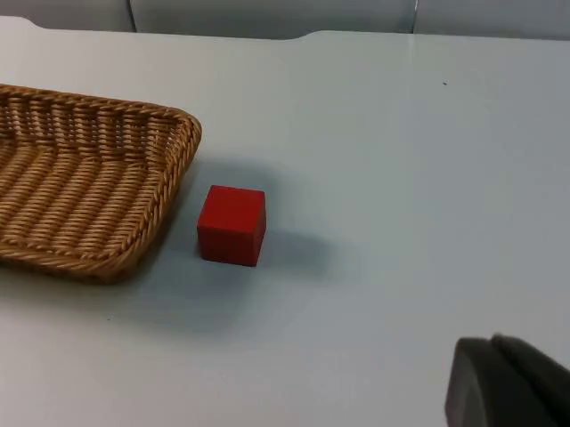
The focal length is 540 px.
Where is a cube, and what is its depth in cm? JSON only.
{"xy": [232, 225], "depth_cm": 45.1}
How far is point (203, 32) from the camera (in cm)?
82.9
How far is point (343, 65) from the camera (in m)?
0.701
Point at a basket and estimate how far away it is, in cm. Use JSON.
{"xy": [170, 187], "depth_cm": 47.7}
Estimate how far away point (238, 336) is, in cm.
43.4
